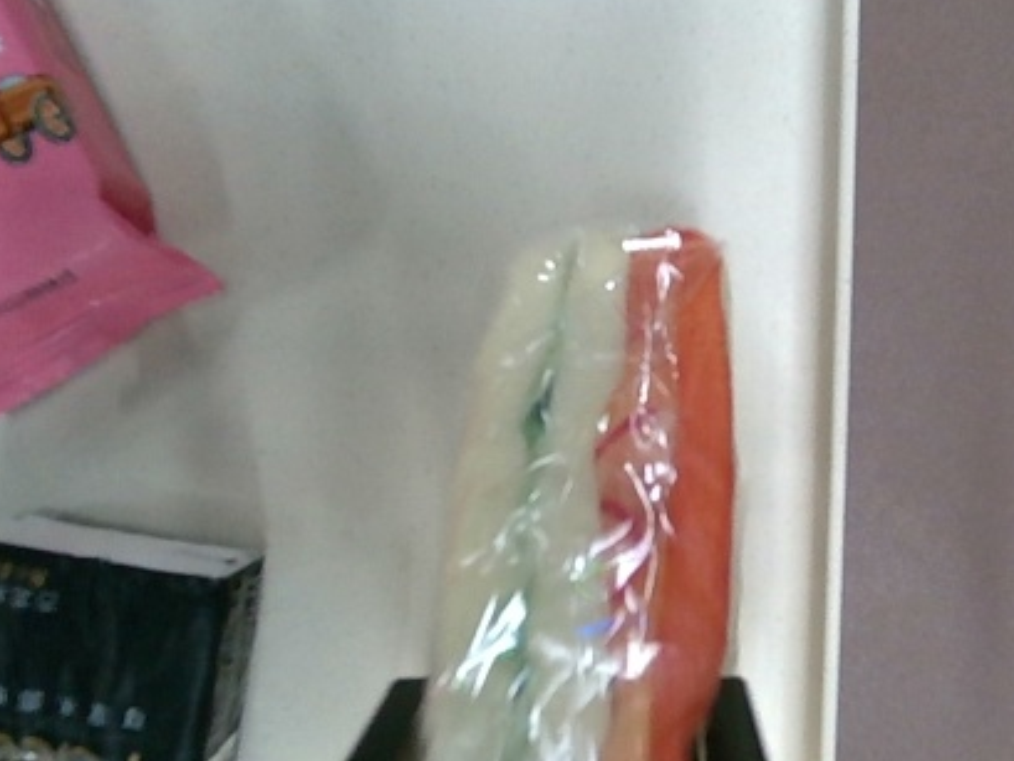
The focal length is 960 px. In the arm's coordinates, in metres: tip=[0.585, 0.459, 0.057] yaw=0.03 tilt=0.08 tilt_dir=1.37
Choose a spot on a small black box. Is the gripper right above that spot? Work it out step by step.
Small black box: at (78, 702)
Going straight down, the gripper lands at: (575, 718)
Offset right in the image ≈ -0.100 m
Offset up in the image ≈ -0.007 m
Image right, in the arm's axes = (cos(yaw), sin(yaw)) = (cos(0.03), sin(0.03)) = (1.000, 0.030)
Image up, in the arm's axes = (-sin(yaw), cos(yaw)) = (-0.030, 1.000)
Move = offset right * image right + offset up * image up = -0.100 * (1.000, 0.030) + (-0.007) * (-0.030, 1.000) = (-0.100, -0.010) m
Goal = tip + move = (0.585, 0.459) + (-0.100, -0.010) = (0.485, 0.449) m
Distance to move = sqrt((-0.100)^2 + (-0.010)^2) = 0.100 m
Lined up (within 0.02 m)? 0.100 >= 0.02, so no
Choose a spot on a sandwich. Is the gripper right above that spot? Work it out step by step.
Sandwich: at (588, 591)
Going straight down, the gripper lands at: (575, 718)
Offset right in the image ≈ 0.003 m
Offset up in the image ≈ 0.024 m
Image right, in the arm's axes = (cos(yaw), sin(yaw)) = (cos(0.03), sin(0.03)) = (1.000, 0.030)
Image up, in the arm's axes = (-sin(yaw), cos(yaw)) = (-0.030, 1.000)
Move = offset right * image right + offset up * image up = 0.003 * (1.000, 0.030) + 0.024 * (-0.030, 1.000) = (0.002, 0.024) m
Goal = tip + move = (0.585, 0.459) + (0.002, 0.024) = (0.587, 0.483) m
Distance to move = sqrt(0.002^2 + 0.024^2) = 0.024 m
Lined up (within 0.02 m)? 0.024 >= 0.02, so no
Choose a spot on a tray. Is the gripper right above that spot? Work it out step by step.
Tray: at (449, 65)
Going straight down, the gripper lands at: (575, 718)
Offset right in the image ≈ -0.028 m
Offset up in the image ≈ 0.124 m
Image right, in the arm's axes = (cos(yaw), sin(yaw)) = (cos(0.03), sin(0.03)) = (1.000, 0.030)
Image up, in the arm's axes = (-sin(yaw), cos(yaw)) = (-0.030, 1.000)
Move = offset right * image right + offset up * image up = -0.028 * (1.000, 0.030) + 0.124 * (-0.030, 1.000) = (-0.032, 0.123) m
Goal = tip + move = (0.585, 0.459) + (-0.032, 0.123) = (0.553, 0.582) m
Distance to move = sqrt((-0.032)^2 + 0.123^2) = 0.127 m
Lined up (within 0.02 m)? 0.127 >= 0.02, so no
